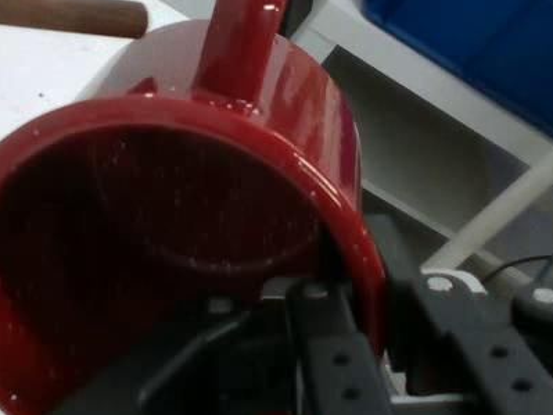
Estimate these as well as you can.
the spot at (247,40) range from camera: 153 mm
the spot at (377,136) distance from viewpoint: 1486 mm
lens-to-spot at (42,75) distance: 570 mm
